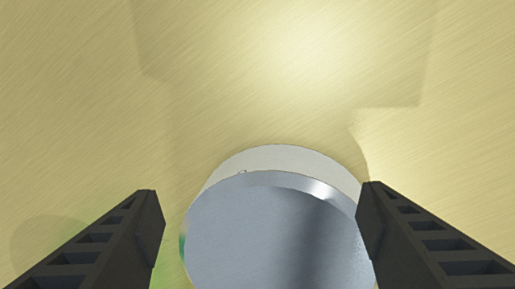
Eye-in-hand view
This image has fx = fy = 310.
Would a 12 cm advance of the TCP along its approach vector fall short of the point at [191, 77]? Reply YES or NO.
NO
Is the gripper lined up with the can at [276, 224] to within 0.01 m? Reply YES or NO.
NO
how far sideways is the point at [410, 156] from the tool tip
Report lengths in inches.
right 2.6 in
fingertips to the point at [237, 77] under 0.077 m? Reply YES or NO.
YES
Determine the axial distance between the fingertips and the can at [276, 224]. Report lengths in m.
0.008 m
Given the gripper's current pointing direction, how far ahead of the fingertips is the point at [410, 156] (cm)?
3.6 cm
